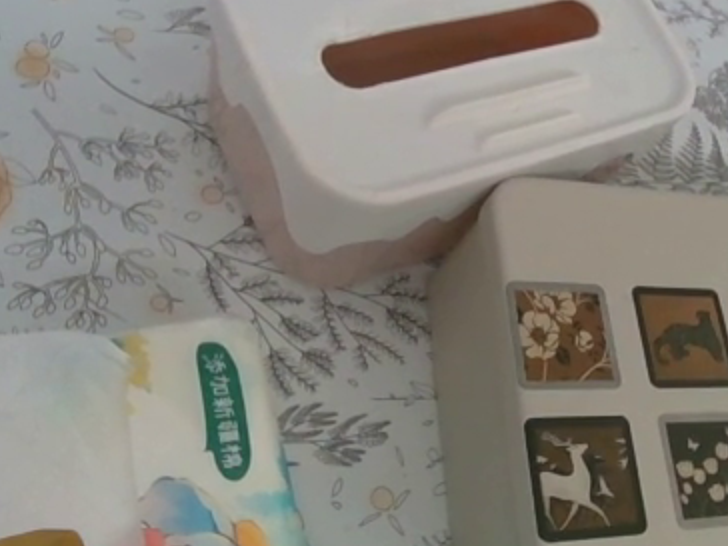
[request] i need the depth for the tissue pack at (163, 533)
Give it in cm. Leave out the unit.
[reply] 23.5
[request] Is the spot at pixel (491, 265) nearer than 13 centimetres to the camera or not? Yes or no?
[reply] no
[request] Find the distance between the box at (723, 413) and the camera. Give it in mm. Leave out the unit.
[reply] 272
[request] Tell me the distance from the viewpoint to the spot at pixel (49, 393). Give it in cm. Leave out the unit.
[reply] 24.2
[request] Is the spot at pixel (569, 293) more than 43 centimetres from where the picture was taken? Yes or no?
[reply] no
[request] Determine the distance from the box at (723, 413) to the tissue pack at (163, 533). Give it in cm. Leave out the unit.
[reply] 19.3
